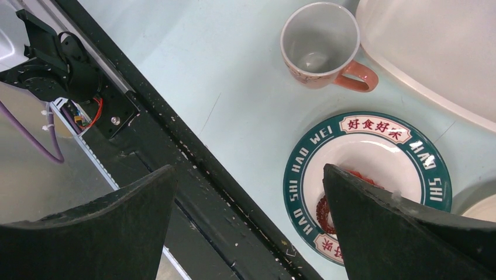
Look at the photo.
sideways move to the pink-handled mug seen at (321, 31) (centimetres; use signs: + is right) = 8.6
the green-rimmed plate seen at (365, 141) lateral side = right
